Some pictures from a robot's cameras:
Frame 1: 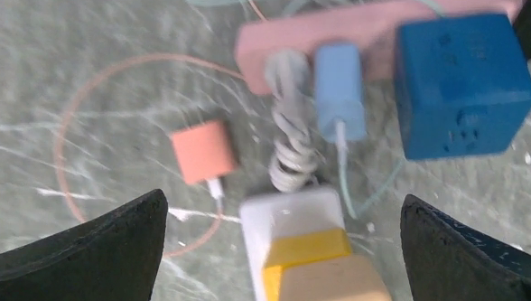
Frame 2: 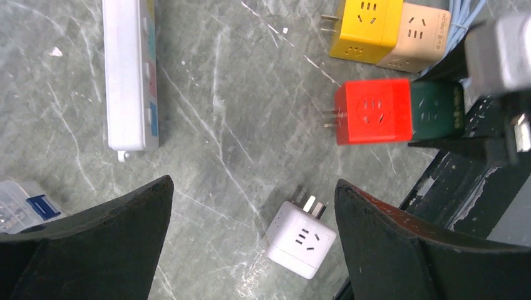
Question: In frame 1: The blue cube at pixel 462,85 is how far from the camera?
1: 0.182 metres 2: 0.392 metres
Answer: 1

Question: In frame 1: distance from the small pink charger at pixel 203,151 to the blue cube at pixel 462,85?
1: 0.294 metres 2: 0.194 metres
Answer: 2

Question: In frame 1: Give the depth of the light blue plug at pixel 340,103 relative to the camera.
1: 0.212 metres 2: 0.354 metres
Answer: 1

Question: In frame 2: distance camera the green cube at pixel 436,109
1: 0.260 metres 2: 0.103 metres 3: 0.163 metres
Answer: 1

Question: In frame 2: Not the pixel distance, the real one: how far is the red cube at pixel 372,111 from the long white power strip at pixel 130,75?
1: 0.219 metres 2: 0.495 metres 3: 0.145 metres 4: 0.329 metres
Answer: 1

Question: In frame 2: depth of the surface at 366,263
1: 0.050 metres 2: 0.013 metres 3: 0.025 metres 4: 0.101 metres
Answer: 4

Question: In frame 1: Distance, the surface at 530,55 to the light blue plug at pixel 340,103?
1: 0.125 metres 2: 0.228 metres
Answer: 1

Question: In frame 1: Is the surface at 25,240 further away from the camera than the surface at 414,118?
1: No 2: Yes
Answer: 2

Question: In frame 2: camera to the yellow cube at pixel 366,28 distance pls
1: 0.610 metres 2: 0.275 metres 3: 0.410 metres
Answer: 2

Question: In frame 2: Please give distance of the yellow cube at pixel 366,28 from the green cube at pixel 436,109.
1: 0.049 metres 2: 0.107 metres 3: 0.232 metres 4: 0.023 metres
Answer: 2

